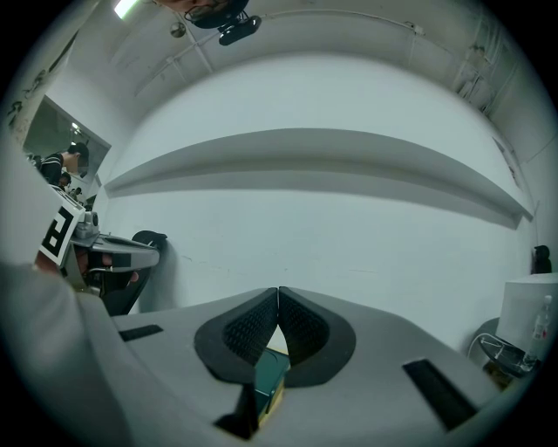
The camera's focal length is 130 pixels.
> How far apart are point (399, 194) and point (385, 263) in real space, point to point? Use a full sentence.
Point (385, 263) lies at a distance from point (399, 194) of about 288 millimetres.
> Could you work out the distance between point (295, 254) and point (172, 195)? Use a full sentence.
Going straight from point (295, 254) to point (172, 195) covers 780 millimetres.
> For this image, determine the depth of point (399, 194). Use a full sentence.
Looking through the camera, point (399, 194) is about 420 millimetres away.
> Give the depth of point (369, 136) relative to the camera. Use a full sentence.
The camera is separated from point (369, 136) by 346 millimetres.
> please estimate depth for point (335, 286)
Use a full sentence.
Measured from the camera, point (335, 286) is 388 millimetres away.
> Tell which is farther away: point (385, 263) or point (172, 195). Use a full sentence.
In terms of distance to the camera, between point (385, 263) and point (172, 195) the larger belongs to point (172, 195).
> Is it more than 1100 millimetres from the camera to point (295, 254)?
no
